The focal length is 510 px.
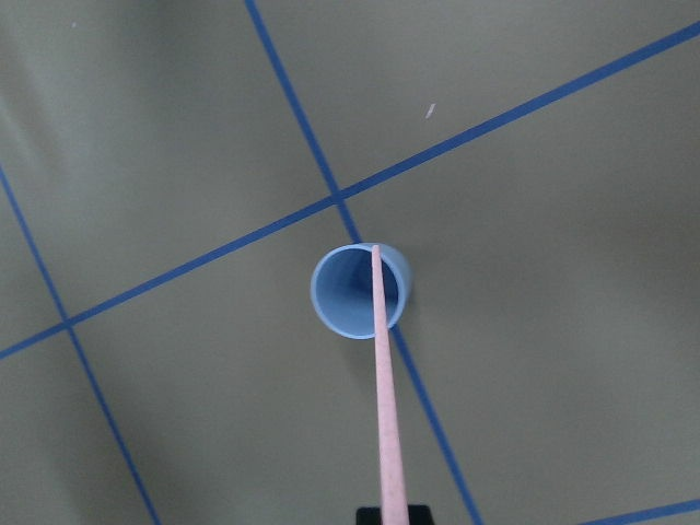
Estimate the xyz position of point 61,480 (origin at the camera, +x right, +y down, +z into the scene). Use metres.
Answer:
(-0.398, 0.302, 0.692)

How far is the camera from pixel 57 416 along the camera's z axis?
0.677 metres

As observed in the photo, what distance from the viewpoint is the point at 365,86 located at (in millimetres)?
494

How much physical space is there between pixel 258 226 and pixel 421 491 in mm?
333

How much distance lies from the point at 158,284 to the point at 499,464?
42.6 cm

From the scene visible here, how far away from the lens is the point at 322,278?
0.435 metres

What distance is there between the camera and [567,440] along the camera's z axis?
1.596ft

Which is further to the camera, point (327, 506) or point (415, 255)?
point (327, 506)

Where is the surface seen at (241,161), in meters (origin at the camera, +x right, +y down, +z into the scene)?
(-0.118, -0.107, 0.543)

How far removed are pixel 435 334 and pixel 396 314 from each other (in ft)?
0.372

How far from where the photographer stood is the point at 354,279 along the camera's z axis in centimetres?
51.1

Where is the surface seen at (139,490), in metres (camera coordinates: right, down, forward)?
(-0.274, 0.297, 0.652)

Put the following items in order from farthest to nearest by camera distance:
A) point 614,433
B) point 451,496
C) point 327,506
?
point 327,506 → point 451,496 → point 614,433

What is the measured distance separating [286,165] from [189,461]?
15.00 inches

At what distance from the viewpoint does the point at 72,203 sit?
61.6cm

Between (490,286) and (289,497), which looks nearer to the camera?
(490,286)

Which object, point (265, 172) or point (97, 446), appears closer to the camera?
point (265, 172)

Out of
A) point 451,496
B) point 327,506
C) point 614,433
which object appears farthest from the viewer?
point 327,506

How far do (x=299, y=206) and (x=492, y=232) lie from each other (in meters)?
0.198

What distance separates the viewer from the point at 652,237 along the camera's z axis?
1.444 feet

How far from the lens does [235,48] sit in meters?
0.527

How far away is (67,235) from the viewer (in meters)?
0.626

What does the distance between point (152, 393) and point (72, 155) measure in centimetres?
30.3
